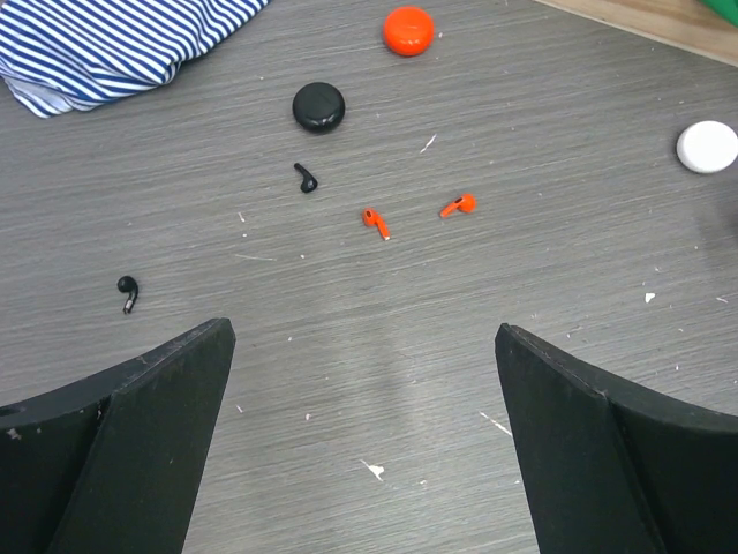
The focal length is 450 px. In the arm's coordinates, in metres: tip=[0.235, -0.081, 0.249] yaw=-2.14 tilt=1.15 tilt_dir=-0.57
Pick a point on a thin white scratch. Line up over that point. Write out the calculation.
Thin white scratch: at (482, 414)
Where the gripper would land: (359, 375)
Error right in the picture ~ 0.102 m
Error up in the picture ~ -0.031 m
Picture right, in the arm's axes = (cos(yaw), sin(yaw)) = (cos(-2.14), sin(-2.14)) = (-0.539, -0.842)
Picture up, in the arm's axes = (-sin(yaw), cos(yaw)) = (0.842, -0.539)
Move = error right * picture right + error up * picture up = 0.102 * (-0.539, -0.842) + (-0.031) * (0.842, -0.539) = (-0.081, -0.069) m
Target = tip + move = (0.235, -0.081) + (-0.081, -0.069) = (0.154, -0.150) m
Distance to move = sqrt((-0.081)**2 + (-0.069)**2) = 0.106 m
Lined up before moving (within 0.02 m)? 0.106 >= 0.02, so no
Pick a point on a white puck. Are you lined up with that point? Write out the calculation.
White puck: at (708, 143)
Where the gripper would land: (359, 375)
Error right in the picture ~ 0.319 m
Error up in the picture ~ 0.210 m
Picture right, in the arm's axes = (cos(yaw), sin(yaw)) = (cos(-2.14), sin(-2.14)) = (-0.539, -0.842)
Picture up, in the arm's axes = (-sin(yaw), cos(yaw)) = (0.842, -0.539)
Move = error right * picture right + error up * picture up = 0.319 * (-0.539, -0.842) + 0.210 * (0.842, -0.539) = (0.005, -0.382) m
Target = tip + move = (0.235, -0.081) + (0.005, -0.382) = (0.240, -0.463) m
Distance to move = sqrt(0.005**2 + (-0.382)**2) = 0.382 m
Lined up (within 0.02 m)? 0.382 >= 0.02, so no
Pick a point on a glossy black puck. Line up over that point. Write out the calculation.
Glossy black puck: at (318, 104)
Where the gripper would land: (359, 375)
Error right in the picture ~ -0.040 m
Error up in the picture ~ 0.239 m
Picture right, in the arm's axes = (cos(yaw), sin(yaw)) = (cos(-2.14), sin(-2.14)) = (-0.539, -0.842)
Picture up, in the arm's axes = (-sin(yaw), cos(yaw)) = (0.842, -0.539)
Move = error right * picture right + error up * picture up = -0.040 * (-0.539, -0.842) + 0.239 * (0.842, -0.539) = (0.223, -0.095) m
Target = tip + move = (0.235, -0.081) + (0.223, -0.095) = (0.458, -0.176) m
Distance to move = sqrt(0.223**2 + (-0.095)**2) = 0.242 m
Lined up before moving (within 0.02 m)? 0.242 >= 0.02, so no
